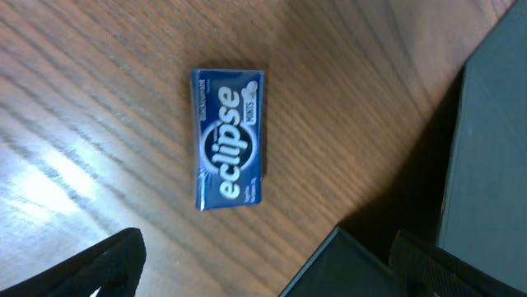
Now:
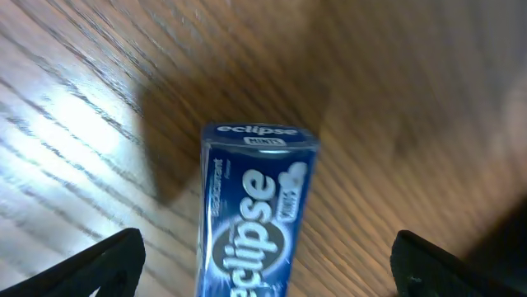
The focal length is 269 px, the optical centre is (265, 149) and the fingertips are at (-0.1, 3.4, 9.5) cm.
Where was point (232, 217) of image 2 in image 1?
[215, 121]
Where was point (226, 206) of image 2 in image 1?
[210, 113]
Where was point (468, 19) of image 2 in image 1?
out of view
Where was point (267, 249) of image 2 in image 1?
[240, 147]
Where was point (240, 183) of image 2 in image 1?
[217, 96]
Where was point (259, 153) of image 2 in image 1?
[227, 75]
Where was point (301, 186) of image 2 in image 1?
[256, 97]
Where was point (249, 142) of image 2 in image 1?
[220, 70]
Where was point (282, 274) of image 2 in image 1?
[254, 170]
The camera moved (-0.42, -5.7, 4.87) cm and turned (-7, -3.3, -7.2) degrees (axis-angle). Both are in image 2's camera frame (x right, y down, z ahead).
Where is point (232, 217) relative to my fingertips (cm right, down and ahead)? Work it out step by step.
In image 1: (215, 121)
Lens distortion: small
With the camera's turn undone = (215, 121) rotated by (7, 3.3, 7.2) degrees = (236, 82)
Disparity in y = 82 - 217 = -135 px
Pixels from centre = 82 - 149 = -67 px
Depth = (focal length * move down - pixels from centre * move ahead) / disparity = (269 * (-5.7) - (-67) * 4.87) / (-135) = (-1533.3 - (-326.29)) / (-135) = -1207.01 / (-135) = 8.9 cm
Right of the camera = (x - centre x) * depth / focal length = (232 - 265) * 8.9 / 269 = -1.1 cm
Down from the camera = (y - centre y) * depth / focal length = (217 - 149) * 8.9 / 269 = 2.2 cm
From the fingertips = (right, down, depth) - fingertips = (-1.1, 2.2, 8.9) - (-0.1, 3.4, 9.5) = (-1.0, -1.2, -0.6) cm
Between the fingers? maybe
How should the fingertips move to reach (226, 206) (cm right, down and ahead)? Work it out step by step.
In image 1: (210, 113)
Lens distortion: small
With the camera's turn undone = (210, 113) rotated by (7, 3.3, 7.2) degrees = (232, 74)
Disparity in y = 74 - 206 = -132 px
Pixels from centre = 74 - 149 = -75 px
Depth = (focal length * move down - pixels from centre * move ahead) / disparity = (269 * (-5.7) - (-75) * 4.87) / (-132) = (-1533.3 - (-365.25)) / (-132) = -1168.05 / (-132) = 8.8 cm
Right of the camera = (x - centre x) * depth / focal length = (226 - 265) * 8.8 / 269 = -1.3 cm
Down from the camera = (y - centre y) * depth / focal length = (206 - 149) * 8.8 / 269 = 1.9 cm
From the fingertips = (right, down, depth) - fingertips = (-1.3, 1.9, 8.8) - (-0.1, 3.4, 9.5) = (-1.2, -1.5, -0.7) cm
Between the fingers? maybe
